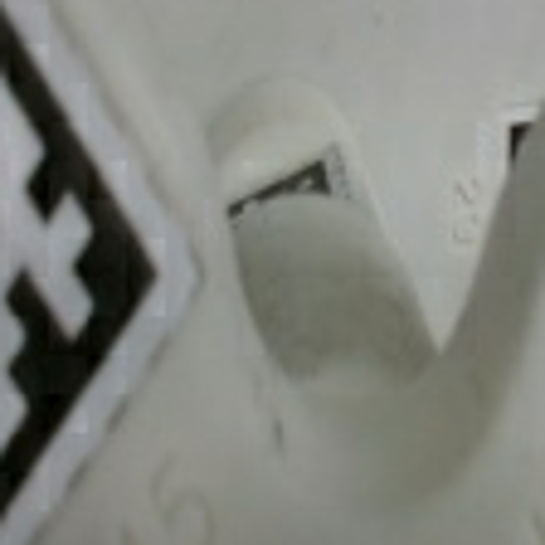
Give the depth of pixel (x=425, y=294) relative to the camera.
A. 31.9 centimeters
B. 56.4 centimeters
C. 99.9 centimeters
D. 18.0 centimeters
D
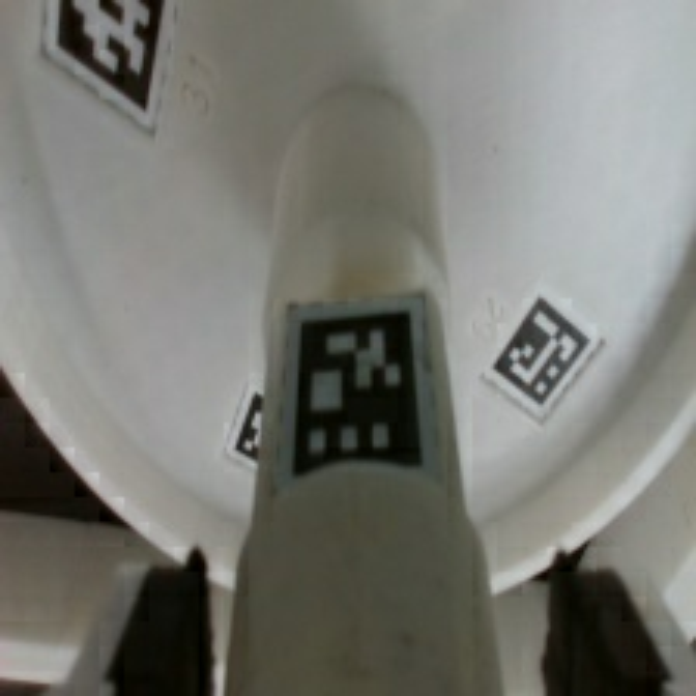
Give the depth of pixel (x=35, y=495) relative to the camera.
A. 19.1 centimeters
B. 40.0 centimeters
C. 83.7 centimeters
A
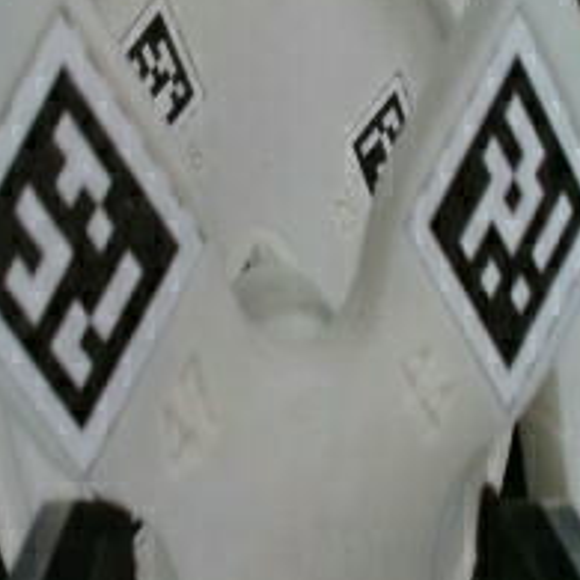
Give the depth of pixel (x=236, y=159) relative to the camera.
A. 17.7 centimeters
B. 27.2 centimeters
A
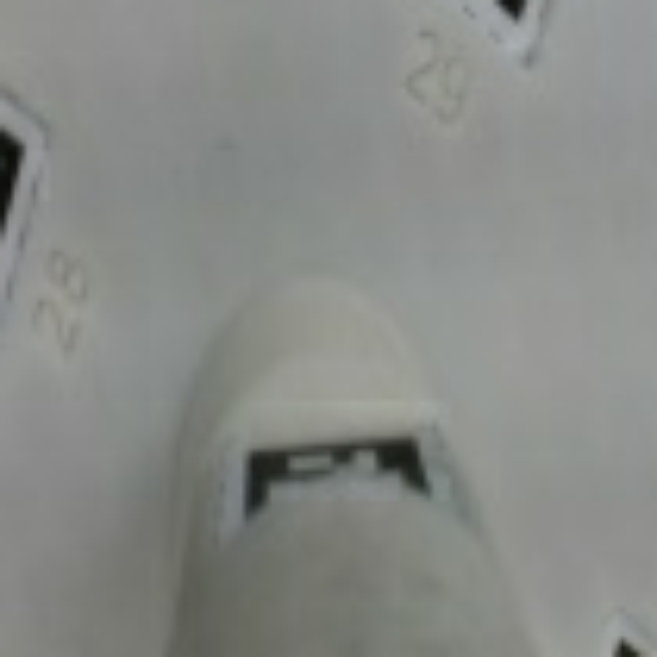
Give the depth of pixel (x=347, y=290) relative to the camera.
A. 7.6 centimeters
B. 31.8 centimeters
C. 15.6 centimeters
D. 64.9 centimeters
C
